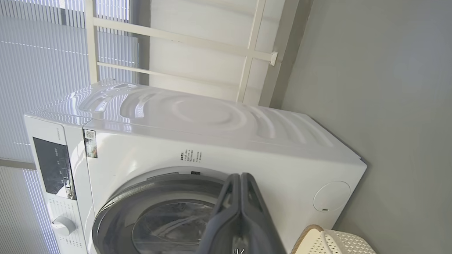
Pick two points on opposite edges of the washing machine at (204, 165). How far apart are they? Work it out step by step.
True span ~ 79.8 cm
Endpoints: (48, 216), (321, 127)
Span in pixels = sqrt((321 - 48)**2 + (216 - 127)**2) = 287 px
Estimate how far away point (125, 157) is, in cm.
45.1
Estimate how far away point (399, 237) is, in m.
0.46
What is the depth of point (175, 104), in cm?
57.8
